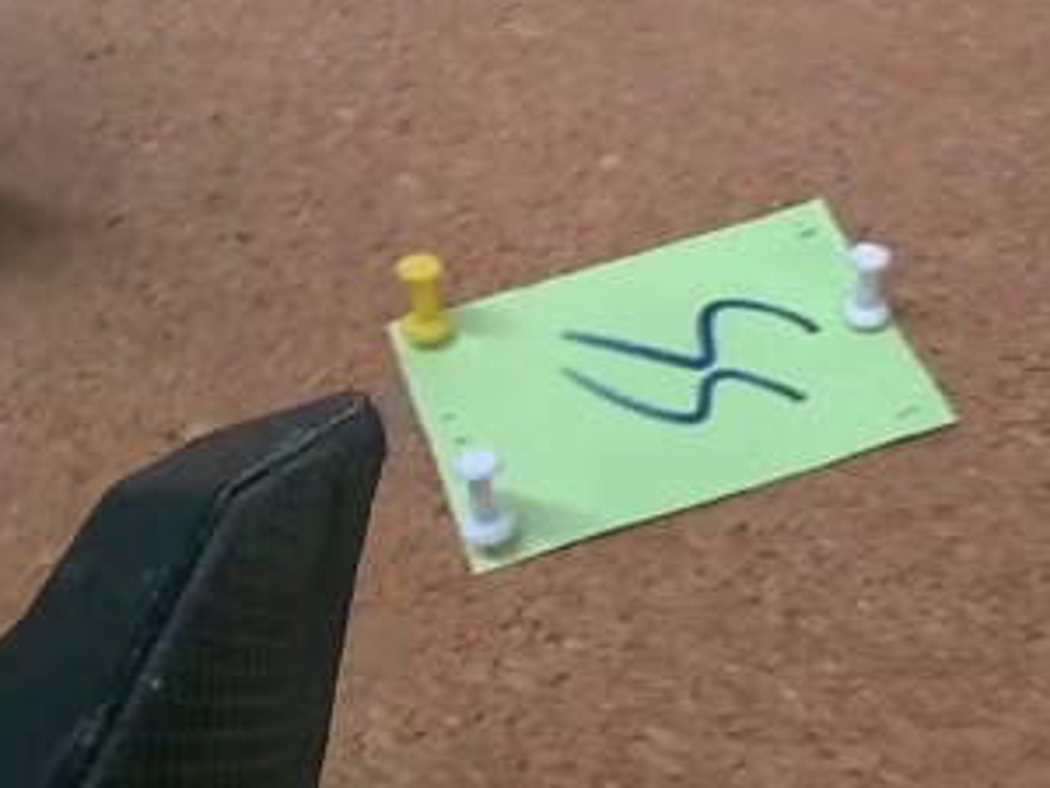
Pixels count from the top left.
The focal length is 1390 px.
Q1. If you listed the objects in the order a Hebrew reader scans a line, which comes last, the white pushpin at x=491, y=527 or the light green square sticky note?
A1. the white pushpin

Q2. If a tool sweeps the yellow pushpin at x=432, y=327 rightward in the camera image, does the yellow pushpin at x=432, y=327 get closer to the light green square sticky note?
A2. yes

